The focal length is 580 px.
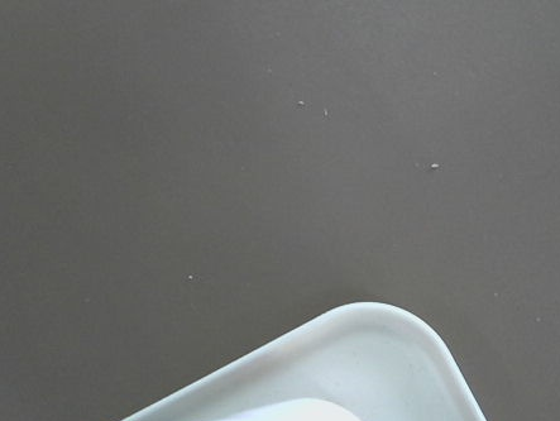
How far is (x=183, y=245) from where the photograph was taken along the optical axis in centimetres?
24.9

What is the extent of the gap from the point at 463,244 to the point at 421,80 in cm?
7.1

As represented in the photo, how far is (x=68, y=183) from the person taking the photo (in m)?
0.261

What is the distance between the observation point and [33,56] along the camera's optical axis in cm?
27.2

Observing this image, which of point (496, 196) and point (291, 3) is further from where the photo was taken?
point (291, 3)

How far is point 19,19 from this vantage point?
0.276m

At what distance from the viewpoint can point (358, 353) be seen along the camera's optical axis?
0.755 feet

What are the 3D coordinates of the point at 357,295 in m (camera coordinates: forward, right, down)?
(0.235, 0.031, 0.034)

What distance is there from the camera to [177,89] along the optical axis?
0.259 meters

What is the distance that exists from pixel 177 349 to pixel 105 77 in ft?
0.402

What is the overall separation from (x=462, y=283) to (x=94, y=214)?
157 millimetres

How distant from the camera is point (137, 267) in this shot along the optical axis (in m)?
0.250

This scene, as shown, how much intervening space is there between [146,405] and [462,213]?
151 millimetres

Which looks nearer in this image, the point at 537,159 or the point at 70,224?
the point at 537,159

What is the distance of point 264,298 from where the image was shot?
24.0 cm

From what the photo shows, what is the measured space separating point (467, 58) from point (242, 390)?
6.51 inches

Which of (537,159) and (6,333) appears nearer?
(537,159)

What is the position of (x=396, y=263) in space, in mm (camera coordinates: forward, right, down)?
(234, 47, 22)

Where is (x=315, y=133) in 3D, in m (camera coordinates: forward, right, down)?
(0.247, 0.015, -0.033)

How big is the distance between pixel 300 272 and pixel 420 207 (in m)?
0.056

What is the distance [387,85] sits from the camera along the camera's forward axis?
0.246 m
